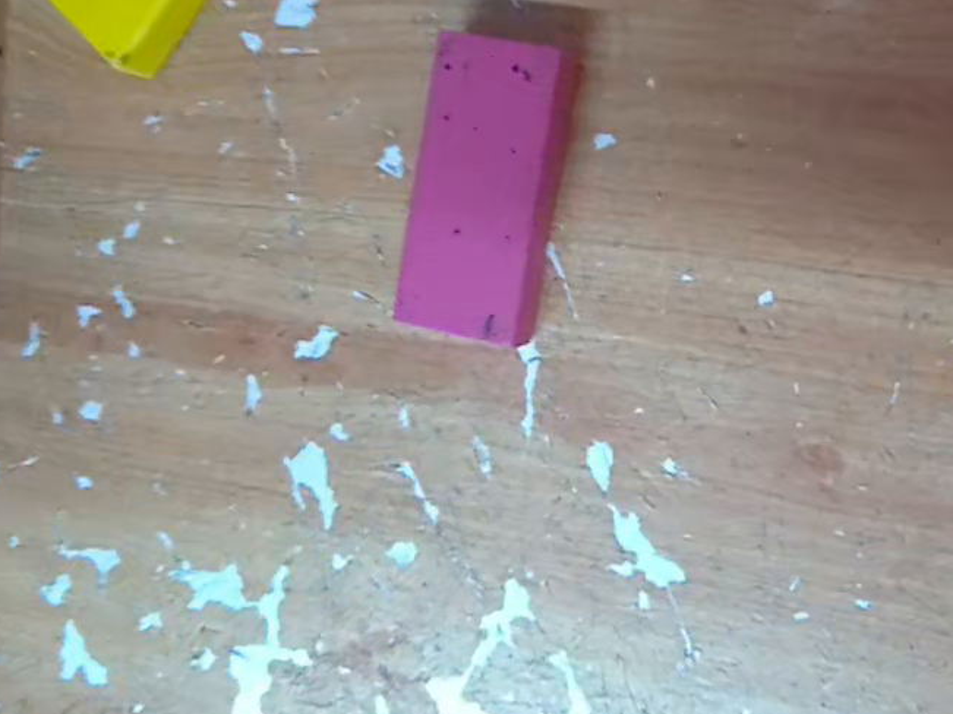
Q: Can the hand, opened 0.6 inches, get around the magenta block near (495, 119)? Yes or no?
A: no
